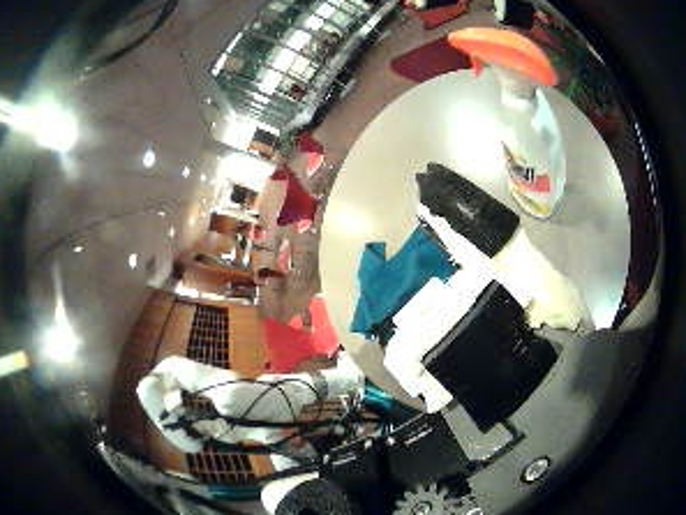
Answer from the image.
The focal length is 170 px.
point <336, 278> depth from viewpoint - 624 millimeters
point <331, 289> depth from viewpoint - 637 millimeters
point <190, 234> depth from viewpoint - 4363 millimeters
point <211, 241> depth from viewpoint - 5098 millimeters
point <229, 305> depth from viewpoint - 3819 millimeters
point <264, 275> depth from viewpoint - 1872 millimeters
